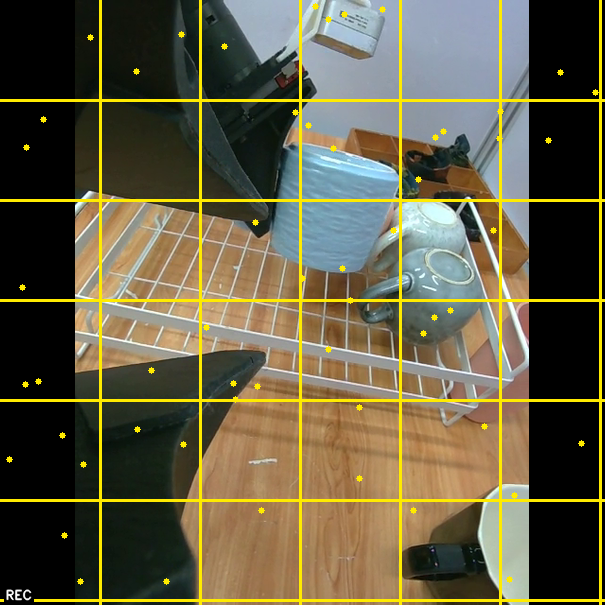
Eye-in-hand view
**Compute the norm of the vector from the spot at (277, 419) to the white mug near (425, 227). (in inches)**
~10.5 inches

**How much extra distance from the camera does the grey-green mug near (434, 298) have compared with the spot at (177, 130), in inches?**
~11.1 inches

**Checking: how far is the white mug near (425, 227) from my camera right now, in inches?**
~16.5 inches

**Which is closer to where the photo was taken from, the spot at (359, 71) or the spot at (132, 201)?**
The spot at (132, 201)

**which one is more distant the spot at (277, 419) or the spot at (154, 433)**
The spot at (277, 419)

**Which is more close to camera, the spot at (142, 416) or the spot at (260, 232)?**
The spot at (142, 416)

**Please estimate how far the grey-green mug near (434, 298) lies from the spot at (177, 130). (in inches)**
~12.7 inches

